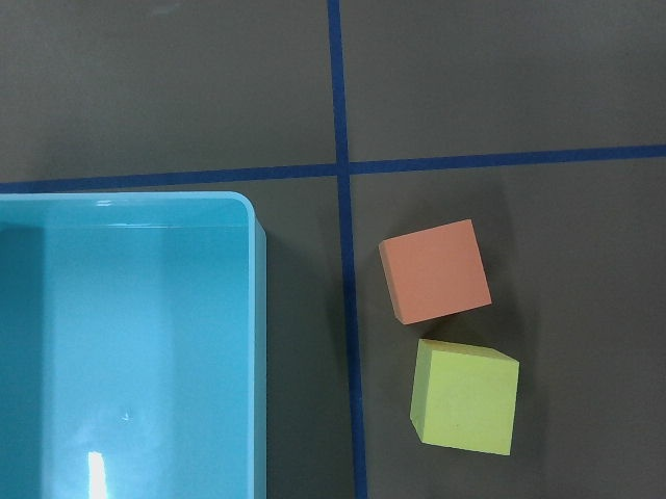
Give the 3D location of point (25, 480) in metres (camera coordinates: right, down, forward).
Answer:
(-0.251, 0.187, 0.391)

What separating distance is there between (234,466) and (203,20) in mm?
369

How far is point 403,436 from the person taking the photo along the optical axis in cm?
39.0

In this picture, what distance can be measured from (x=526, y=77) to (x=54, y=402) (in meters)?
0.47

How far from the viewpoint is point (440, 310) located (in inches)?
13.12

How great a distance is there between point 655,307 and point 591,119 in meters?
0.16

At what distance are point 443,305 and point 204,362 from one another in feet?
0.65

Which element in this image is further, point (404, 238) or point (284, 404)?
point (284, 404)

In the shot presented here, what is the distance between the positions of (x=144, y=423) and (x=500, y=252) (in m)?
0.32

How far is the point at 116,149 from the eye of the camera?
402 millimetres

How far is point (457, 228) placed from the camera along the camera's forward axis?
1.101 feet

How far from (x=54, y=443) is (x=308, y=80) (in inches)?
14.29

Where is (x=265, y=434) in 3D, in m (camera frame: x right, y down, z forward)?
(-0.053, 0.145, 0.383)

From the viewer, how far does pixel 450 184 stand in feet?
1.30

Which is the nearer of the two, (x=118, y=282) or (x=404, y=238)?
(x=404, y=238)

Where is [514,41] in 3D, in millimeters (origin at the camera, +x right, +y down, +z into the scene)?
(150, -174, 398)

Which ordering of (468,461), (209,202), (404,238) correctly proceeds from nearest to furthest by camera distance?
(209,202) → (404,238) → (468,461)

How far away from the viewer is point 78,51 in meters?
0.41

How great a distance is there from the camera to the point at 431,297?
33.4cm

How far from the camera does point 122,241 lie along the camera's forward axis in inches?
15.63

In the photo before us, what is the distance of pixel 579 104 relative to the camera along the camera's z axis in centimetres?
39.5

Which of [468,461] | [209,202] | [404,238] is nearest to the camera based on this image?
[209,202]

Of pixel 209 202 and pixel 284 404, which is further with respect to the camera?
pixel 284 404
